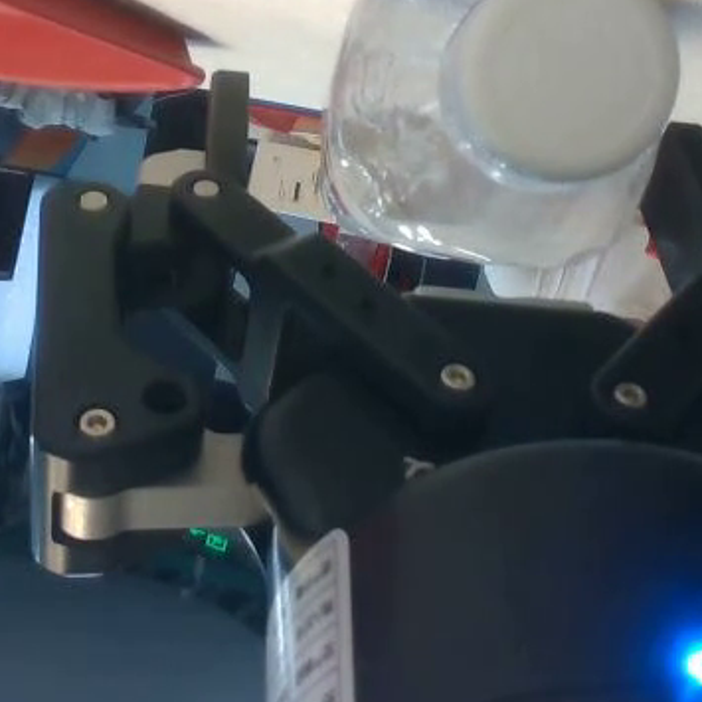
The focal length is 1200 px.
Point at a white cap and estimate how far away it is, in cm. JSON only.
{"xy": [566, 60], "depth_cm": 17.1}
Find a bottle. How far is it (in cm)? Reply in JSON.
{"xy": [503, 91], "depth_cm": 17.4}
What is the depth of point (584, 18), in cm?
17.0
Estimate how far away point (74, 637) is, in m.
4.186
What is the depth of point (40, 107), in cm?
218.3
